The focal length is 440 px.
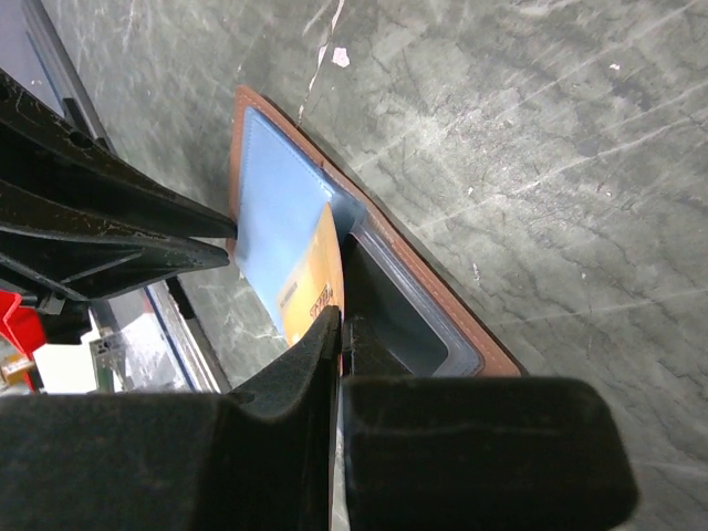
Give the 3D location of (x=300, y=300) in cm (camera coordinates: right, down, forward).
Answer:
(-2.6, 1.6, 18.3)

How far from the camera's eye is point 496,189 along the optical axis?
116 mm

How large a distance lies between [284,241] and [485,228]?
97 mm

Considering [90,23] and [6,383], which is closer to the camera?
[90,23]

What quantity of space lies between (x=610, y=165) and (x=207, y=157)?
0.707 ft

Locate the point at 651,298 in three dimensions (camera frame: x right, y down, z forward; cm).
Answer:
(6.3, 0.8, 9.5)

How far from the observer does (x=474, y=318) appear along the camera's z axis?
13.3 cm

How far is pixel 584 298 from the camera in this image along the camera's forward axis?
10.6 centimetres

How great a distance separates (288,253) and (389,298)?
0.061 metres

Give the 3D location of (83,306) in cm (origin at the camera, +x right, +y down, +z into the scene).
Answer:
(-52.3, 8.4, 80.7)

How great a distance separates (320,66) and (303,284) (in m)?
0.083

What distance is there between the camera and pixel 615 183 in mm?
94

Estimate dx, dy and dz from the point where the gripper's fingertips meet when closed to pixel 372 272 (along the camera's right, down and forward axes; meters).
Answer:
(0.007, -0.013, 0.004)

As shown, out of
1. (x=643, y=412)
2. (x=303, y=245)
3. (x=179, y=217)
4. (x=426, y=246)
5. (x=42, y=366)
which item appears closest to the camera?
(x=643, y=412)

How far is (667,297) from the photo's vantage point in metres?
0.092

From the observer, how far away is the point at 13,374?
245.2cm

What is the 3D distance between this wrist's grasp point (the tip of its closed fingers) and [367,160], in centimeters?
5.2

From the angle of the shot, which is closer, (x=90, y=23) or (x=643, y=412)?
(x=643, y=412)

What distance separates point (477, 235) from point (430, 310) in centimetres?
2.8

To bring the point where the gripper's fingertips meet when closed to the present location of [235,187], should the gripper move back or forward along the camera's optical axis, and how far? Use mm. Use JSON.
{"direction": "forward", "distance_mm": 67}

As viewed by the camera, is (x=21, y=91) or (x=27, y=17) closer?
(x=21, y=91)

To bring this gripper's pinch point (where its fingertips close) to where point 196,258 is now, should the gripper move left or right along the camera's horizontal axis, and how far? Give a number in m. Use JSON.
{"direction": "left", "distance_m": 0.079}

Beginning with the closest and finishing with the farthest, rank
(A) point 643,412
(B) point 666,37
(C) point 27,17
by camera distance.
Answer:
(B) point 666,37 < (A) point 643,412 < (C) point 27,17

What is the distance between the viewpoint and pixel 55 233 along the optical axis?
0.178 meters

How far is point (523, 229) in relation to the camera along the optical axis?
11.3 centimetres

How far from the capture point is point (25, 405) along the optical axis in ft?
0.109

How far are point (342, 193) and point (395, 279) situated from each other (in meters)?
0.037
